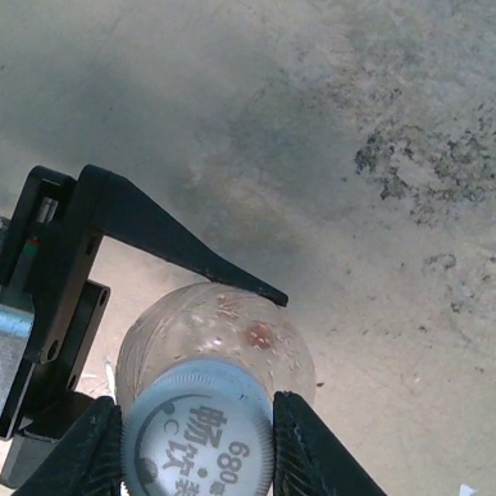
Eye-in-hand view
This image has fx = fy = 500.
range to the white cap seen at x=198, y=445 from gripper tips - 0.006 m
